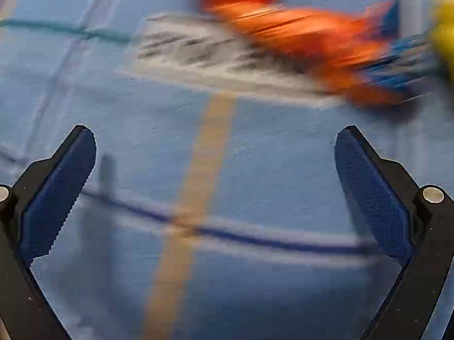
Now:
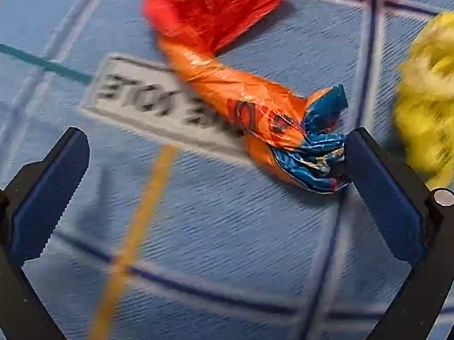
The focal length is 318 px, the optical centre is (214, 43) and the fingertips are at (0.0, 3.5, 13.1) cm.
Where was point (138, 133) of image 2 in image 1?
[185, 87]
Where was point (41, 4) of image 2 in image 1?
out of view
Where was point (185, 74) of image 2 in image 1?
[233, 22]
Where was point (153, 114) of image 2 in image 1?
[201, 66]
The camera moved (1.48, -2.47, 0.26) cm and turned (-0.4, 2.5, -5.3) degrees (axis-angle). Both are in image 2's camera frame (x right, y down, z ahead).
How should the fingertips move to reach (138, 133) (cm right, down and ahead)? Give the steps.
Same point in image 1: (185, 87)
Lens distortion: too large to triangulate
Depth ≈ 13.7 cm
Right of the camera ≈ -3.5 cm
Down from the camera ≈ 4.1 cm
From the fingertips = (right, down, depth) - fingertips = (-3.5, 4.1, 13.7) - (0.0, 3.5, 13.1) = (-3.5, 0.6, 0.6) cm
Would closing now pinch that exact spot? maybe
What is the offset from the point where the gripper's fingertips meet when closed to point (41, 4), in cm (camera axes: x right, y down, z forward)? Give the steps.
Same point in image 1: out of view, so can't triangulate
Depth ≈ 17.7 cm
Right of the camera ≈ -10.9 cm
Down from the camera ≈ -2.4 cm
From the fingertips = (right, down, depth) - fingertips = (-10.9, -2.4, 17.7) - (0.0, 3.5, 13.1) = (-10.9, -5.9, 4.6) cm
Would closing now pinch that exact spot? no
